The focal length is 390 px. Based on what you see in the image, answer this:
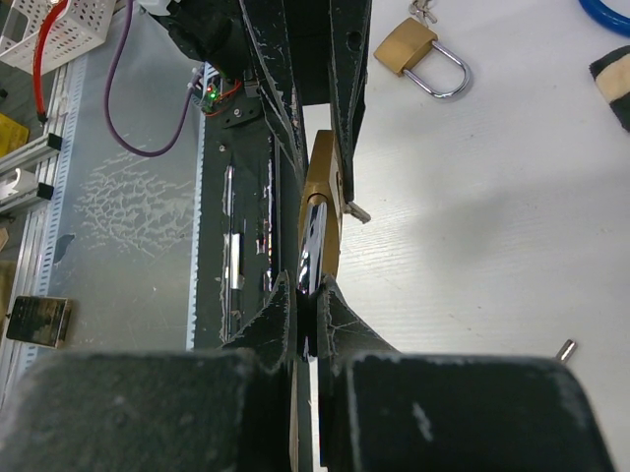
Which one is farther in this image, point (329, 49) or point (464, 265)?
point (464, 265)

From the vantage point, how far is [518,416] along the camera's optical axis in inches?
1.24

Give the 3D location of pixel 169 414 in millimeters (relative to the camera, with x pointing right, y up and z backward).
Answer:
(-12, -15, -31)

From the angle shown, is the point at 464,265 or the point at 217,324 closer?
the point at 464,265

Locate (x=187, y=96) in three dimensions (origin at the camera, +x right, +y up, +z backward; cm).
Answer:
(-19.7, 21.7, -59.1)

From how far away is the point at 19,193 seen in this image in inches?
28.94

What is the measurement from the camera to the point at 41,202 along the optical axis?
28.90 inches

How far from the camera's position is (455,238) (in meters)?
0.36

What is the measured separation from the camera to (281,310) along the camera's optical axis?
0.336 feet

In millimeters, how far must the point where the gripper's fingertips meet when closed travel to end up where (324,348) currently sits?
71

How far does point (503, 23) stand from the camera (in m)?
0.39

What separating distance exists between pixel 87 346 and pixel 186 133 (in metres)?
0.35

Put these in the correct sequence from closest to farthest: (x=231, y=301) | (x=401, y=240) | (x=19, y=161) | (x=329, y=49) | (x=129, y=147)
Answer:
1. (x=329, y=49)
2. (x=401, y=240)
3. (x=231, y=301)
4. (x=129, y=147)
5. (x=19, y=161)

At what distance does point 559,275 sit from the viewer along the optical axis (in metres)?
0.31

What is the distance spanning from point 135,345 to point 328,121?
1.290ft

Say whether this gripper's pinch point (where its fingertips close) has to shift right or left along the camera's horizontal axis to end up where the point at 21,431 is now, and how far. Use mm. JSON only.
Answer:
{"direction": "left", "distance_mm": 22}

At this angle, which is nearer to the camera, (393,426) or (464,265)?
(393,426)

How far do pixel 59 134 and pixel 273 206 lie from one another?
59.2 cm

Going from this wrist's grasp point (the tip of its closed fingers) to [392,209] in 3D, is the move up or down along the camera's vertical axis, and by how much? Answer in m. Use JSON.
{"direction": "up", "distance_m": 0.045}

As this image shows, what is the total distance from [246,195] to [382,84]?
0.697ft

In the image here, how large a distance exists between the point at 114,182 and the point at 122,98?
0.557 ft

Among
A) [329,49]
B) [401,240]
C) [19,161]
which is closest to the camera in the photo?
[329,49]

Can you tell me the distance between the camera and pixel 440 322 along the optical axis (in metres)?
0.35

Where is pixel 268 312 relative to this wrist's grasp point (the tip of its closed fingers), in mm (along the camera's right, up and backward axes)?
(-11, -3, 47)

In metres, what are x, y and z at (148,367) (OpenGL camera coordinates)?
(-0.015, -0.012, -0.034)

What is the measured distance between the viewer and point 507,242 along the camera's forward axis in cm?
33.7

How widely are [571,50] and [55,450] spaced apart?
45.2 cm
